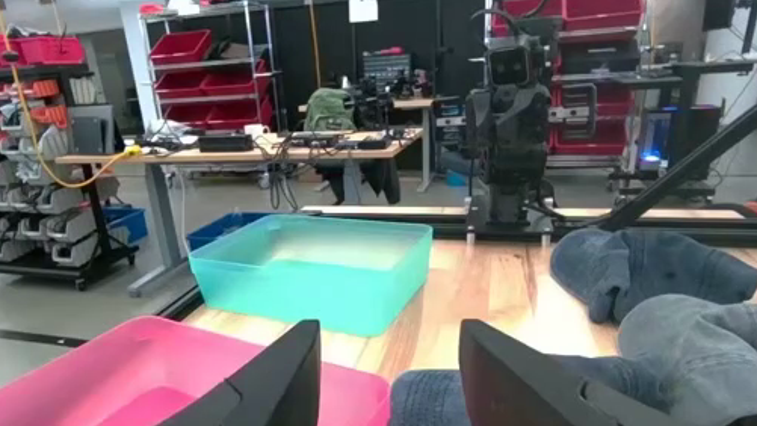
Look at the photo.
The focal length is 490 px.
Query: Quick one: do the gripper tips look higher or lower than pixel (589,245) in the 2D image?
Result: In the 2D image, the gripper tips appear lower than pixel (589,245).
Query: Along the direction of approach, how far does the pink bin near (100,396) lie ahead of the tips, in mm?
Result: The pink bin near (100,396): 244 millimetres.
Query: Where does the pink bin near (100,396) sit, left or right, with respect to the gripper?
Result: Left, judging by the image.
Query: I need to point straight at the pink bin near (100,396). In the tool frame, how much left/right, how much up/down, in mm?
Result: It's 218 millimetres left and 190 millimetres down.
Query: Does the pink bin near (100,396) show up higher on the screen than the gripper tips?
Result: No.
